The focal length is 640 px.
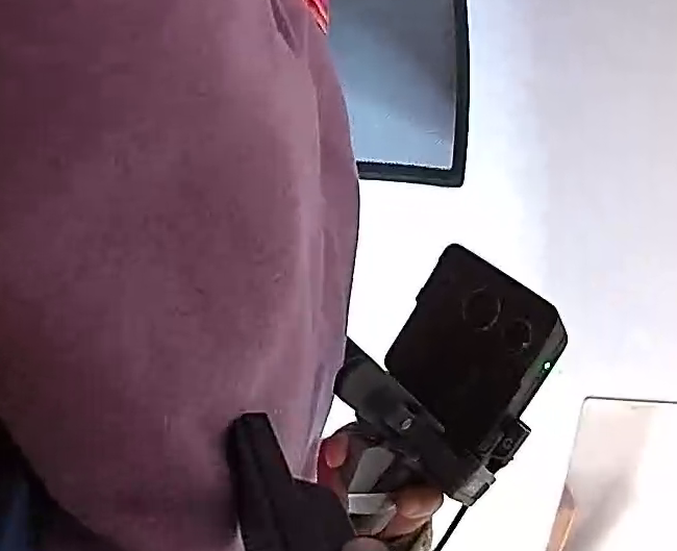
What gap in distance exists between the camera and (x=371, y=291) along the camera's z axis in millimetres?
1346

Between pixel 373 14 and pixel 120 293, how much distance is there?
47.47 inches

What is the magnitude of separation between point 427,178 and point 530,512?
78.6cm

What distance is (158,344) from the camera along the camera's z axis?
0.101 m

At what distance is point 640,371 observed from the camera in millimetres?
1281

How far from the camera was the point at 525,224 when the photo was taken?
1.279 meters

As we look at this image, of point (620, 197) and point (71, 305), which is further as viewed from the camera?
point (620, 197)

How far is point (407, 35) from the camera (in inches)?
46.89

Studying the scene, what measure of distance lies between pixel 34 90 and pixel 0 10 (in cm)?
1.4

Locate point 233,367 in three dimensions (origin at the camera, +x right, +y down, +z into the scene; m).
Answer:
(-0.019, 0.017, 0.113)

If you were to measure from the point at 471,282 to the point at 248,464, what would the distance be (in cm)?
25.9

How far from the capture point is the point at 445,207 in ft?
4.254

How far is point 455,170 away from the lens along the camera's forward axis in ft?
4.064

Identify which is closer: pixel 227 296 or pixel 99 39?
pixel 99 39

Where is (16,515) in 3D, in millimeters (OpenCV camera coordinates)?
(-48, 39, 86)

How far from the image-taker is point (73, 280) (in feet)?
0.293

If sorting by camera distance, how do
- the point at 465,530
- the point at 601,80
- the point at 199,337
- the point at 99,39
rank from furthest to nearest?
the point at 465,530 > the point at 601,80 > the point at 199,337 > the point at 99,39

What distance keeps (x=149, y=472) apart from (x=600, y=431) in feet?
4.512

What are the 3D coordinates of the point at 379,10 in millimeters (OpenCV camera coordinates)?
(104, -509, 1181)

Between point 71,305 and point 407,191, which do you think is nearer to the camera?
point 71,305

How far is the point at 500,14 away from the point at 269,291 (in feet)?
4.191

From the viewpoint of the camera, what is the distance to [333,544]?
87mm

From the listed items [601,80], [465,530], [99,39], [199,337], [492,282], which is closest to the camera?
[99,39]
